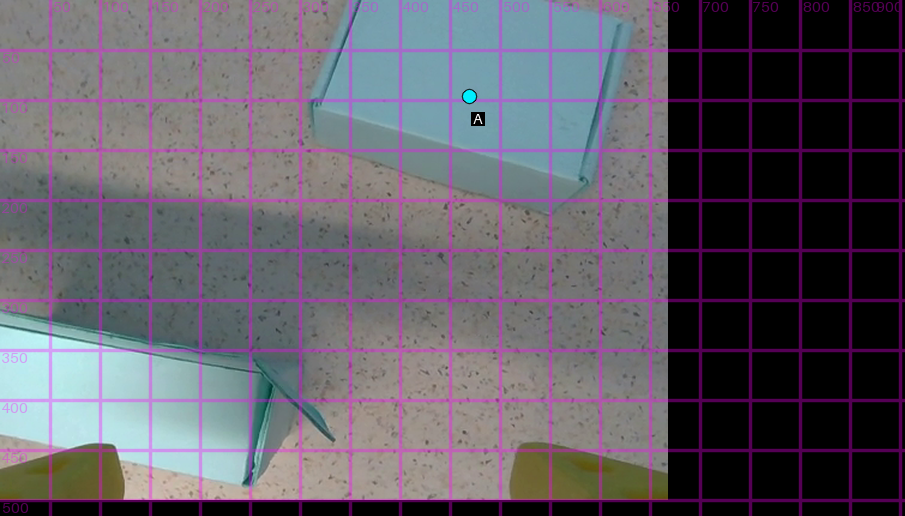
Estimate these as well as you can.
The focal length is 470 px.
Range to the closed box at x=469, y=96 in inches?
9.9 in.
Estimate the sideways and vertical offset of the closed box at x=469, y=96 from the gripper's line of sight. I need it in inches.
3.3 in right, 2.2 in up.
